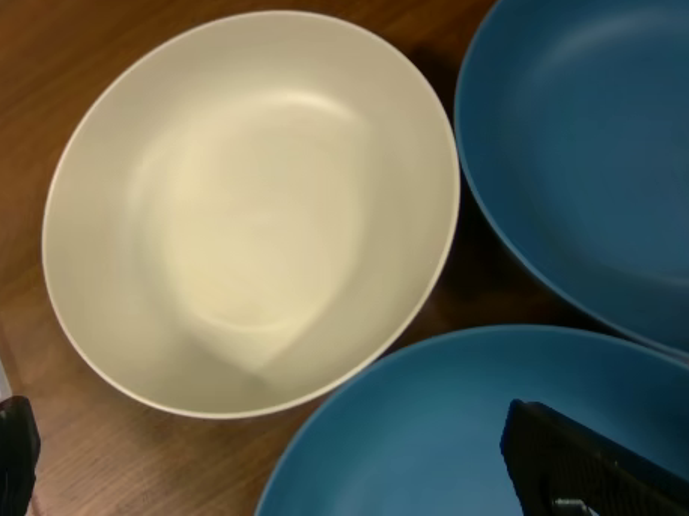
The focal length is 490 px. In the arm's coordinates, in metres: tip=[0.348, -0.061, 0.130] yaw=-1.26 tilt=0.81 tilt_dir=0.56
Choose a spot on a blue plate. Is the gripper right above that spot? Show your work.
Blue plate: pixel (393, 453)
Going straight down, the gripper lands at: (349, 422)
Offset right in the image ≈ 0.015 m
Offset up in the image ≈ -0.012 m
Image right, in the arm's axes = (cos(yaw), sin(yaw)) = (cos(-1.26), sin(-1.26)) = (0.306, -0.952)
Image up, in the arm's axes = (-sin(yaw), cos(yaw)) = (0.952, 0.306)
Move = offset right × image right + offset up × image up = 0.015 × (0.306, -0.952) + (-0.012) × (0.952, 0.306) = (-0.007, -0.018) m
Goal = tip + move = (0.348, -0.061) + (-0.007, -0.018) = (0.341, -0.079) m
Length of the move = √((-0.007)² + (-0.018)²) = 0.019 m
Lined up (within 0.02 m)? 0.019 < 0.02, so yes
